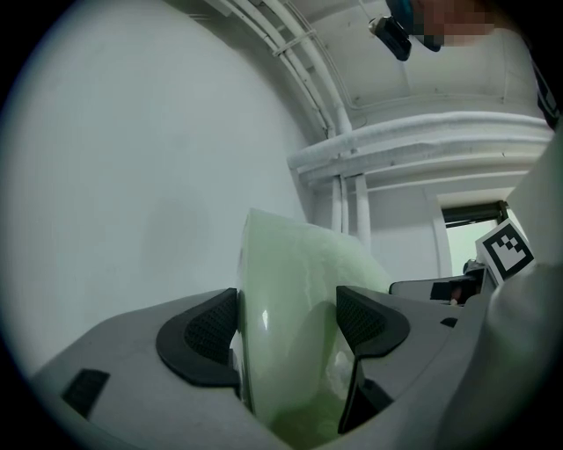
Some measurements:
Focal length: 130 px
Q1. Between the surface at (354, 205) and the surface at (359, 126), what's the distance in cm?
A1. ~99.2 cm

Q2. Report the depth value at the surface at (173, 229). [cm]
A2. ~40.7 cm

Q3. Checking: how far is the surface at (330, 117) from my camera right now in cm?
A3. ~117.2 cm

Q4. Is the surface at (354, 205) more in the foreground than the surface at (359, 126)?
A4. yes

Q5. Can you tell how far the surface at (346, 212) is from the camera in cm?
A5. ~90.7 cm

